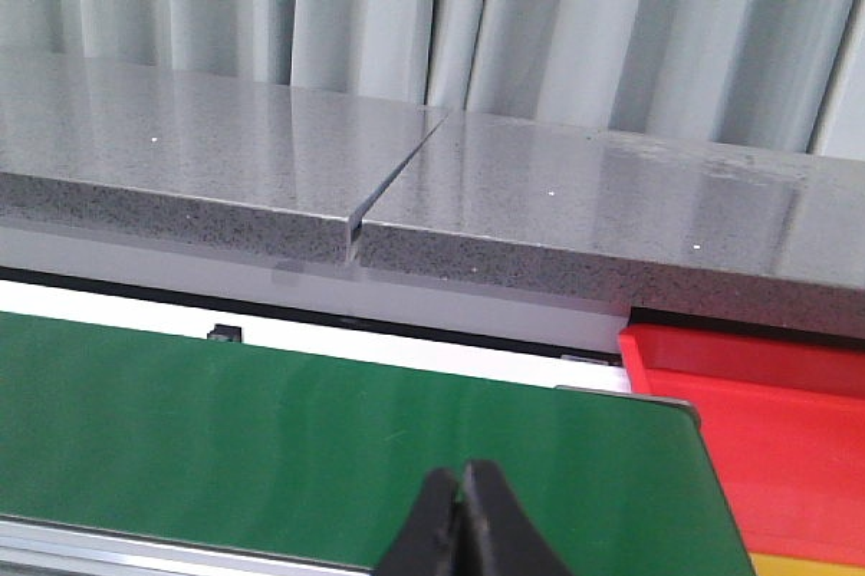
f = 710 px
The approach depth from the fingertips to the green conveyor belt @ x=167, y=437 is about 174 mm.
In the photo, the green conveyor belt @ x=167, y=437 is found to the left of the gripper.
